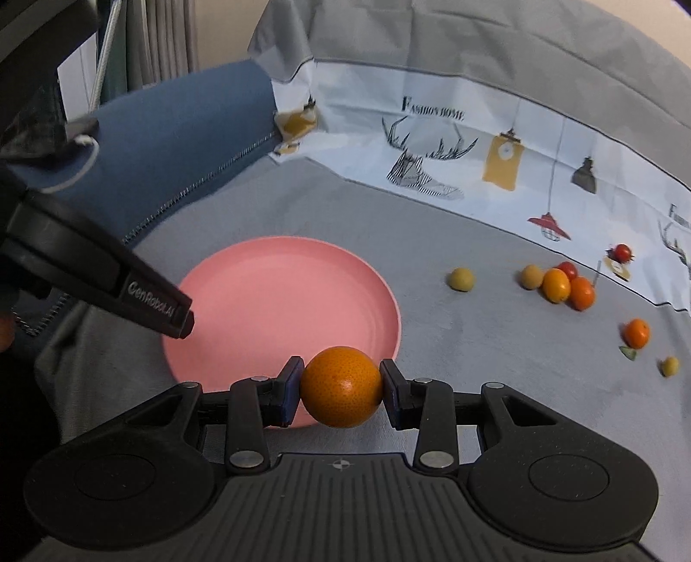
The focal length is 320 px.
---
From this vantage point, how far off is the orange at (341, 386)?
approx. 11.7cm
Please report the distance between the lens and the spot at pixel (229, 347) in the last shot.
approx. 25.6cm
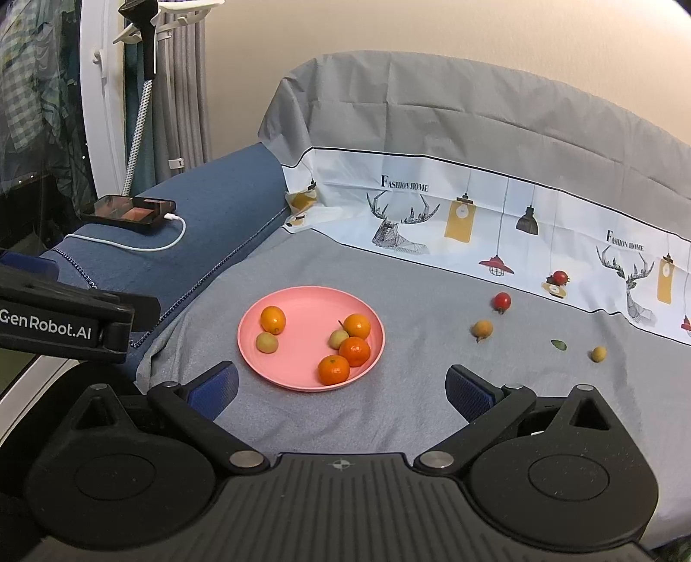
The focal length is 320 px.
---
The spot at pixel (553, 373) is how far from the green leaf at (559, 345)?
approx. 7.3cm
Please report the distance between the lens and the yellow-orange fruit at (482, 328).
approx. 46.5cm
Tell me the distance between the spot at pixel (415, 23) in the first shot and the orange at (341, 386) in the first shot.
approx. 60.8cm
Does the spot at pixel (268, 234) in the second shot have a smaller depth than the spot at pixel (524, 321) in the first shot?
nope
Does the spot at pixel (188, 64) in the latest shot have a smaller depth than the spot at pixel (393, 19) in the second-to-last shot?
nope
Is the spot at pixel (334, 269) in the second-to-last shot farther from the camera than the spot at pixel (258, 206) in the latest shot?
nope
